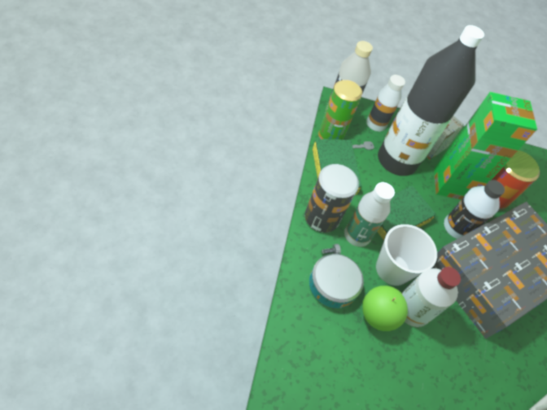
Can you estimate how far the box at 484,145 is from the bottle at 431,294?
Options: 11.4 inches | 5.7 inches | 23.0 inches
Answer: 11.4 inches
Estimate the true distance between the can at 340,110 and point 137,105.
Options: 93.0 inches | 24.7 inches | 12.7 inches | 47.9 inches
Answer: 47.9 inches
At what distance from the camera does the can at 340,110 appear?
Options: 33.8 inches | 56.4 inches
Answer: 33.8 inches
Can you measure point 335,359 to point 326,291?
Options: 6.4 inches | 4.1 inches
Answer: 4.1 inches
Guess how far the bottle at 431,294 is from the lens.
Options: 26.7 inches | 72.7 inches | 44.1 inches | 16.2 inches
Answer: 26.7 inches
Please give distance of point 14,317 from point 487,193.
Options: 30.0 inches | 50.9 inches | 86.1 inches | 145.7 inches
Answer: 50.9 inches
Note to self: check how much farther point 286,54 is from the camera than point 335,359.
Options: 57.4 inches | 113.5 inches | 159.7 inches | 80.7 inches
Answer: 57.4 inches
Looking at this photo, is point 14,317 or the box at 484,145 farther from where the picture was taken?
Options: the box at 484,145 | point 14,317
Answer: point 14,317
